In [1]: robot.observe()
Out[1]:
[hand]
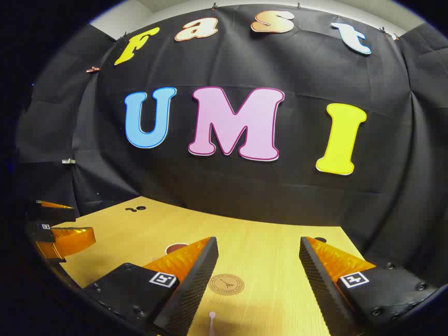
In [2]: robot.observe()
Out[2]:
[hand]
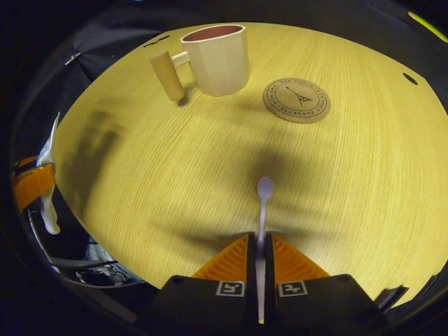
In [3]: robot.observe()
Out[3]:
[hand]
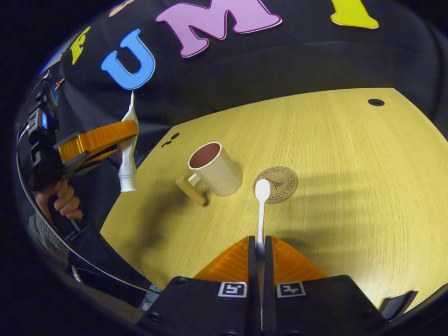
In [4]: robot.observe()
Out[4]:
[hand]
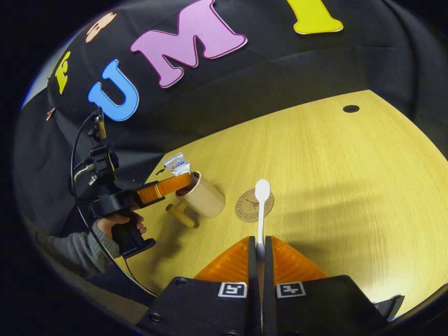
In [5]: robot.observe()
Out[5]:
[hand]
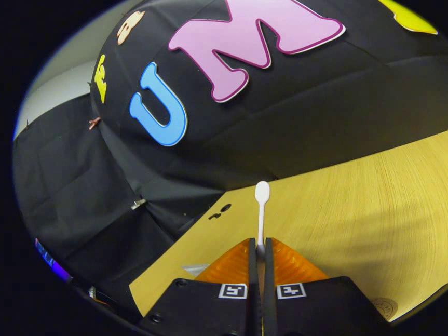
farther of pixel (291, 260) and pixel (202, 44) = Pixel (202, 44).
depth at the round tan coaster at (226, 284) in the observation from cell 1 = 12 inches.
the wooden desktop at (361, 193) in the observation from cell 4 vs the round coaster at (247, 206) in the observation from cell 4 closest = The wooden desktop.
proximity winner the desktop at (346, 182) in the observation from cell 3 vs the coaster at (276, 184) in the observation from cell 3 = The desktop.
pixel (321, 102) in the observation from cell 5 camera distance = 11 inches.
